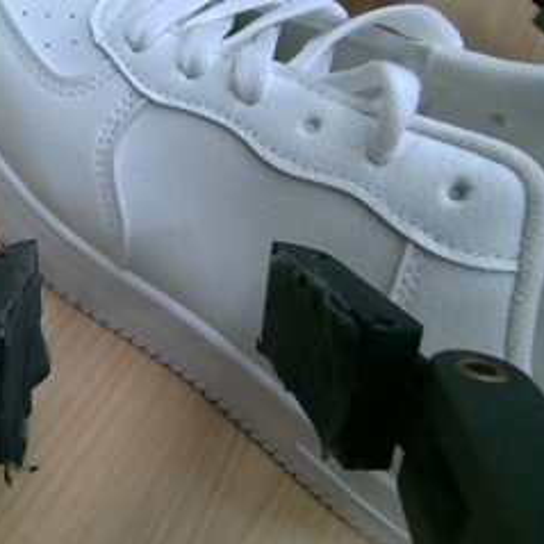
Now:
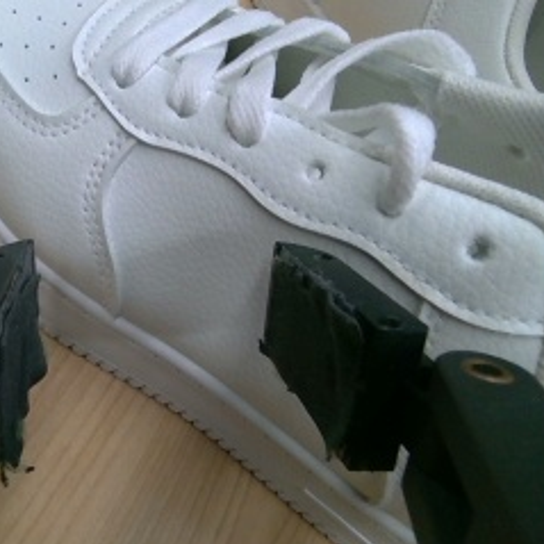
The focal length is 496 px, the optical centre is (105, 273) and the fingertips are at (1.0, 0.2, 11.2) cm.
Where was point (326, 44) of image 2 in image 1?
[325, 19]
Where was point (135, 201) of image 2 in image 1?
[144, 156]
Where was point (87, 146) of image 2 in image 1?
[101, 106]
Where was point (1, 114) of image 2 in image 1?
[22, 76]
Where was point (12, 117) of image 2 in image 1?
[33, 78]
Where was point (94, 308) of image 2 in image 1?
[102, 261]
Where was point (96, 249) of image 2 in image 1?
[107, 201]
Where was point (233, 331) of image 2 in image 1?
[232, 281]
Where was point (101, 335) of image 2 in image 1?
[107, 290]
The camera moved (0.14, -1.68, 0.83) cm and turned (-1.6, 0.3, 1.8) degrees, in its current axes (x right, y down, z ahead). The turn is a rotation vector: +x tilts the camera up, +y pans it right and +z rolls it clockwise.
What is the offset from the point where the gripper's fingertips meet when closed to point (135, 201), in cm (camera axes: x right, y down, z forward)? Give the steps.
Match in image 1: (144, 156)
Lens distortion: small
Without the rotation = (144, 156) rotated by (1.6, -0.3, -1.8) degrees = (138, 140)
Shift in y = 140 - 201 = -61 px
Pixels from centre = 140 - 273 = -133 px
Depth = (focal length * move down - pixels from centre * move ahead) / shift = (496 * (-1.68) - (-133) * 0.83) / (-61) = (-833.28 - (-110.39)) / (-61) = -722.89 / (-61) = 11.9 cm
Right of the camera = (x - centre x) * depth / focal length = (135 - 105) * 11.9 / 496 = 0.7 cm
Down from the camera = (y - centre y) * depth / focal length = (201 - 273) * 11.9 / 496 = -1.7 cm
Offset = (right, down, depth) - fingertips = (0.7, -1.7, 11.9) - (1.0, 0.2, 11.2) = (-0.3, -1.9, 0.7) cm
Between the fingers? maybe
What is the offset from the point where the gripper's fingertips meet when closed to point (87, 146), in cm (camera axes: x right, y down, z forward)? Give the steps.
Match in image 1: (101, 106)
Lens distortion: small
Without the rotation = (101, 106) rotated by (1.6, -0.3, -1.8) degrees = (93, 91)
Shift in y = 91 - 146 = -55 px
Pixels from centre = 91 - 273 = -182 px
Depth = (focal length * move down - pixels from centre * move ahead) / shift = (496 * (-1.68) - (-182) * 0.83) / (-55) = (-833.28 - (-151.06)) / (-55) = -682.22 / (-55) = 12.4 cm
Right of the camera = (x - centre x) * depth / focal length = (87 - 105) * 12.4 / 496 = -0.5 cm
Down from the camera = (y - centre y) * depth / focal length = (146 - 273) * 12.4 / 496 = -3.2 cm
Offset = (right, down, depth) - fingertips = (-0.5, -3.2, 12.4) - (1.0, 0.2, 11.2) = (-1.5, -3.4, 1.2) cm
Between the fingers? no
